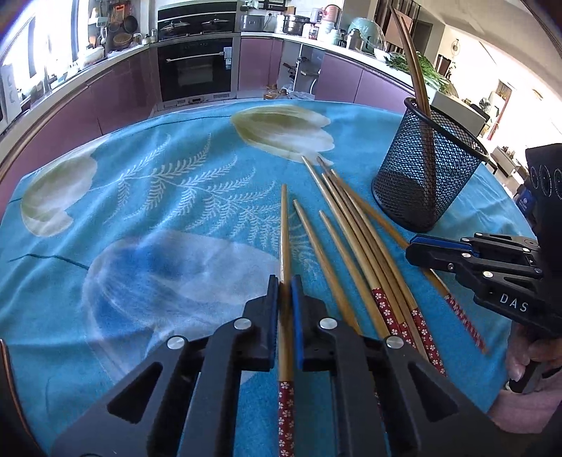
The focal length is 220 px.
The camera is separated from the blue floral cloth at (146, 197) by 149 mm.
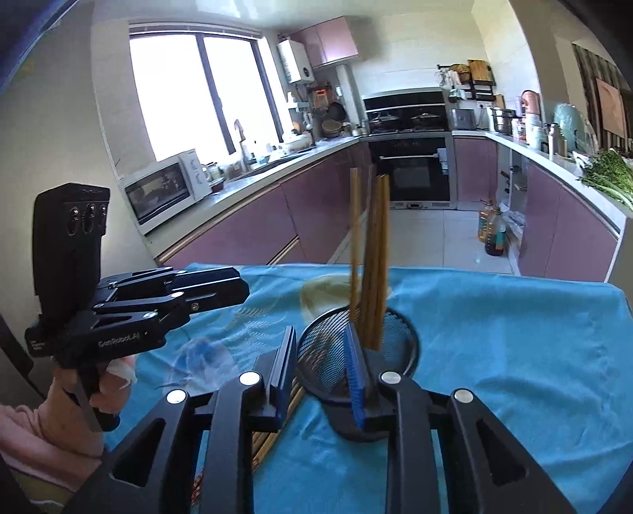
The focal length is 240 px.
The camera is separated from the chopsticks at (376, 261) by 174 mm.
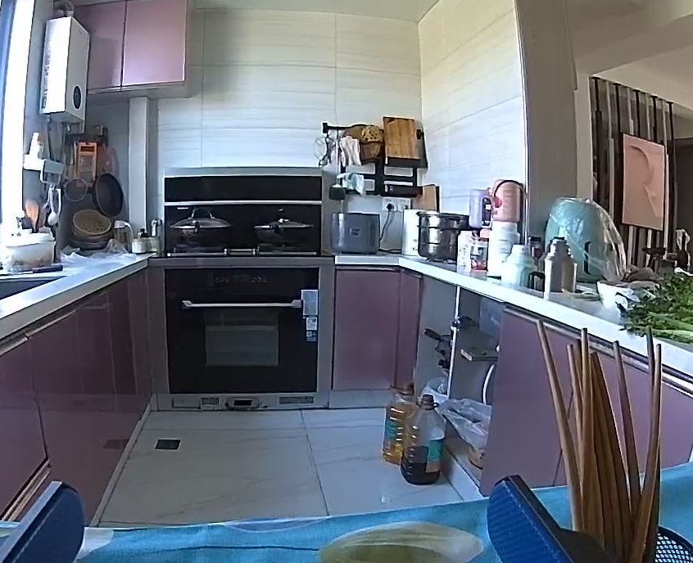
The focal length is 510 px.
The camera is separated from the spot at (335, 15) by 2845 mm.
